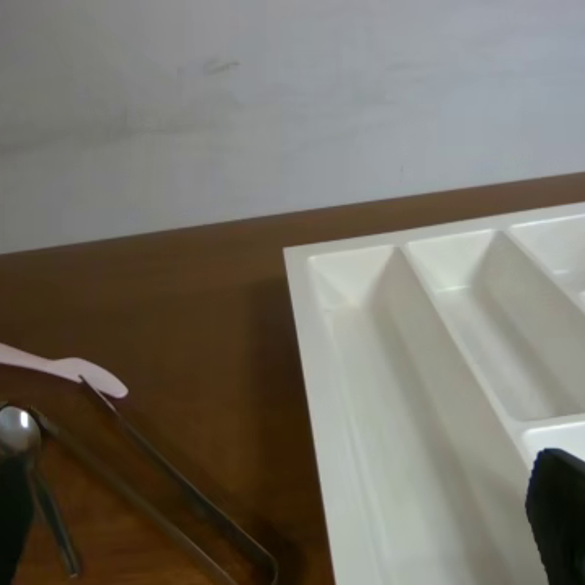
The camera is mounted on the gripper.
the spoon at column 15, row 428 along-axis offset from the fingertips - 19.8 cm
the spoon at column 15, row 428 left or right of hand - Left
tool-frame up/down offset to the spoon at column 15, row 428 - 15.8 cm down
